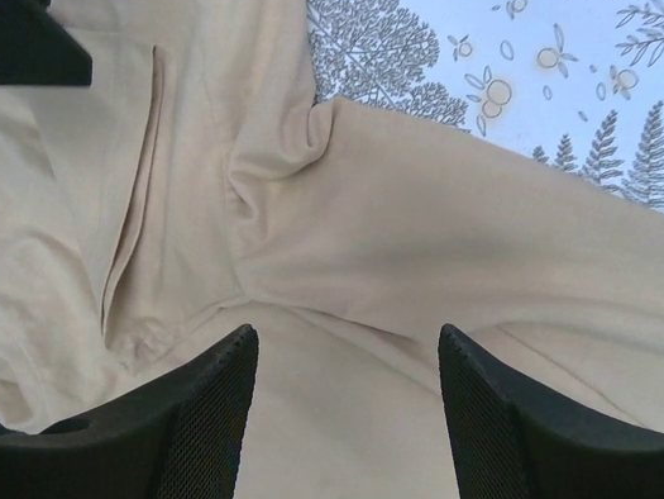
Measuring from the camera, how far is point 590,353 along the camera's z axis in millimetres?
220

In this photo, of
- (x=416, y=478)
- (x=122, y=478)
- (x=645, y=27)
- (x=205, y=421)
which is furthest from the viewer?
(x=416, y=478)

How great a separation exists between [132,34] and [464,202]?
188 millimetres

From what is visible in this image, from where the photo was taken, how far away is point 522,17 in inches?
8.46

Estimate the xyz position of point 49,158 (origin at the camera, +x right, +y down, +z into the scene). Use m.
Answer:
(-0.155, -0.049, 0.279)

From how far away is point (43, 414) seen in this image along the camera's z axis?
28.1cm

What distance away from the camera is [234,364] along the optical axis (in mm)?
119

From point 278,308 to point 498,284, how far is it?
0.362 feet

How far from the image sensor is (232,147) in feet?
0.822

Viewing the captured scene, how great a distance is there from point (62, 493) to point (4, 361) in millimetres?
278

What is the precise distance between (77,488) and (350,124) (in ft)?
0.676

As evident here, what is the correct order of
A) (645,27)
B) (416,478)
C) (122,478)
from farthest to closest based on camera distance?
(416,478)
(645,27)
(122,478)

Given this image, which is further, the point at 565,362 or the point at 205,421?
the point at 565,362

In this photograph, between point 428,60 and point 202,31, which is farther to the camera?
point 202,31

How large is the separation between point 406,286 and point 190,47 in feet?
0.523

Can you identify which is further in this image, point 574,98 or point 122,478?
point 574,98

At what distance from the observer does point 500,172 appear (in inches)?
8.76

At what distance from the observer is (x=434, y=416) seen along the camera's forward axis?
0.242 meters

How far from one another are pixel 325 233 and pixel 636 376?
0.158 m

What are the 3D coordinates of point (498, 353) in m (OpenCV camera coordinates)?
(0.079, 0.050, 0.231)

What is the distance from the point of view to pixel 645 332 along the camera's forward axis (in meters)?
0.212

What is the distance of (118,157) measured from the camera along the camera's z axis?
0.886 ft

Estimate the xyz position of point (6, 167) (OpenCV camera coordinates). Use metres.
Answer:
(-0.191, -0.048, 0.299)
